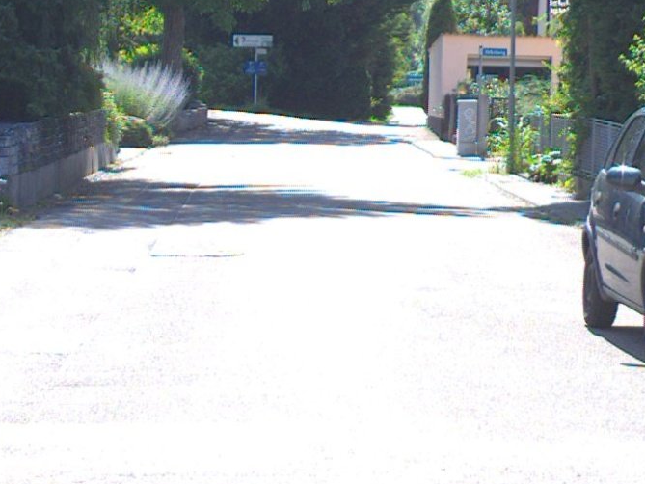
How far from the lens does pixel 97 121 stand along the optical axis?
4485cm

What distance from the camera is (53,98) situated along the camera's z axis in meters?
40.5

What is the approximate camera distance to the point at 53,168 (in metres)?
36.4

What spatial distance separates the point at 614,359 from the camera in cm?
1792

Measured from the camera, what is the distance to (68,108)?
39196 mm

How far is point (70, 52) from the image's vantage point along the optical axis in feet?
127

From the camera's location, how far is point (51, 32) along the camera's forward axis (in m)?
39.6

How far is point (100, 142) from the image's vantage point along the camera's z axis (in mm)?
45454

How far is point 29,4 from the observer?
38958 millimetres
